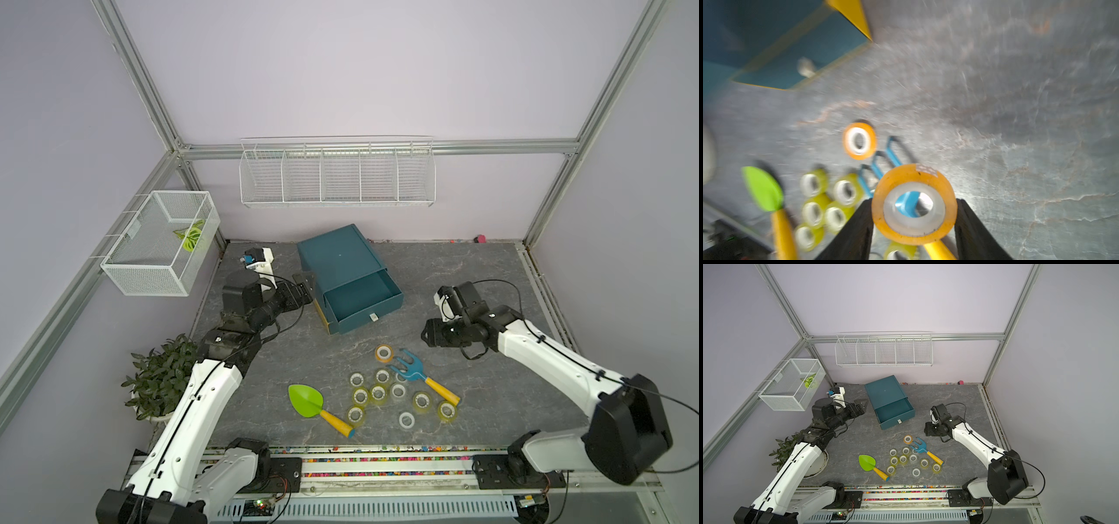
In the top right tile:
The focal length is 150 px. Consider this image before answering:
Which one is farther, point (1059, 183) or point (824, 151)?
point (824, 151)

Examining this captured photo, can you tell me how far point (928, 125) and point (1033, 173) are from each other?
0.131 meters

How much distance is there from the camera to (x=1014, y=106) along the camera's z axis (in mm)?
169

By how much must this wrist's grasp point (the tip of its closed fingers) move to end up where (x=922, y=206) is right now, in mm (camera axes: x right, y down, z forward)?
(15, 55, 111)

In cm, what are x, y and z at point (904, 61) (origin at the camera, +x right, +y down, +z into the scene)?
(-1.0, -8.5, 20.6)

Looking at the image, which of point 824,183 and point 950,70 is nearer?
point 950,70

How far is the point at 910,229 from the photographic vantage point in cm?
9.0

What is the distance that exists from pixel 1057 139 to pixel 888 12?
0.849 feet

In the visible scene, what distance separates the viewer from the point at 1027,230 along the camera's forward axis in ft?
0.555

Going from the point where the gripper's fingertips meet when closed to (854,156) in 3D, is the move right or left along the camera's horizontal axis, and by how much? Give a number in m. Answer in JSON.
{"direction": "left", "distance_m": 0.093}

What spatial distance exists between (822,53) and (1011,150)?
271 mm

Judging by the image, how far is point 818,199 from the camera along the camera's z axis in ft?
0.813

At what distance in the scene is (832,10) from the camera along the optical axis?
14.9 centimetres

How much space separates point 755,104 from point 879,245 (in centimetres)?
36.4

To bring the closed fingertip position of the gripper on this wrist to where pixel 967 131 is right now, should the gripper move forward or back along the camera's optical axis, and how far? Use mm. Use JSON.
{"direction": "forward", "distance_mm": 89}

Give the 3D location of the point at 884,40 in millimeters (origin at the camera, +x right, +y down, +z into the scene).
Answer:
(-40, -117, 214)

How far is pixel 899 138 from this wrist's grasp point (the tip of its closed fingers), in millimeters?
124

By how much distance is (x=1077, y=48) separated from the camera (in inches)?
5.90

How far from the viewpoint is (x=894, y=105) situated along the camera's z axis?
213mm

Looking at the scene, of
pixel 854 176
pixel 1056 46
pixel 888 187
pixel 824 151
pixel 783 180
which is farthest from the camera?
pixel 783 180

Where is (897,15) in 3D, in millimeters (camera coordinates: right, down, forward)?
(-21, -147, 207)

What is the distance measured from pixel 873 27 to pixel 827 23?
0.076 m

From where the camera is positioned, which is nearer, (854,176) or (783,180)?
(854,176)

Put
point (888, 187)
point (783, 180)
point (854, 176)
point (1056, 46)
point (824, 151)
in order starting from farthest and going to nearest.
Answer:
point (783, 180) → point (824, 151) → point (854, 176) → point (1056, 46) → point (888, 187)

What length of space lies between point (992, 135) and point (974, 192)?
7.0 centimetres

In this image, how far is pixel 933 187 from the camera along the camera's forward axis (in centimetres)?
8.2

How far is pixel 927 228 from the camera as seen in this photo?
0.292 ft
